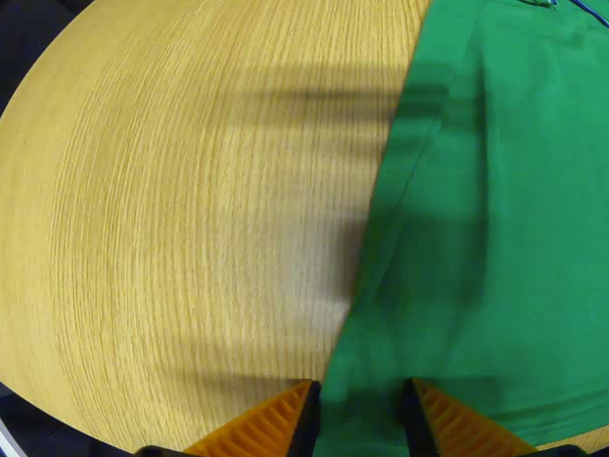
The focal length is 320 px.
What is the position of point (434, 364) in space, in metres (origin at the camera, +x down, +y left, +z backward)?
(0.068, -0.056, -0.118)

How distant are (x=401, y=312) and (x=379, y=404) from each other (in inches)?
2.00

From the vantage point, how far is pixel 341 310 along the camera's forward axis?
130 millimetres

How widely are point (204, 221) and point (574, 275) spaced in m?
0.18

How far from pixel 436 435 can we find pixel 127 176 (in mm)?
195

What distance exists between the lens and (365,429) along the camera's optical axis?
0.12 metres

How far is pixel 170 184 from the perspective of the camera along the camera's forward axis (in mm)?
151

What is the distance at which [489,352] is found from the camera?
4.51 inches

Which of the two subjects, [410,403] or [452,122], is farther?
[452,122]

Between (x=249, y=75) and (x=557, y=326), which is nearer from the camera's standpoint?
(x=557, y=326)

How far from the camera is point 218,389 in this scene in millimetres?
132

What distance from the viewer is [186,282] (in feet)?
0.46

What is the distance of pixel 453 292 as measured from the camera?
122 mm

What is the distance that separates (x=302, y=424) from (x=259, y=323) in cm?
5.6

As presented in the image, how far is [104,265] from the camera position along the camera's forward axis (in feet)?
0.49

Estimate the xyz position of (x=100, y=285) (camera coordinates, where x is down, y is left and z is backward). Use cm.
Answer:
(3.1, 11.8, -14.9)

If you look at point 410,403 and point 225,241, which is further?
point 225,241

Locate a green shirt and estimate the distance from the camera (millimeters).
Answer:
(559,226), 117 millimeters
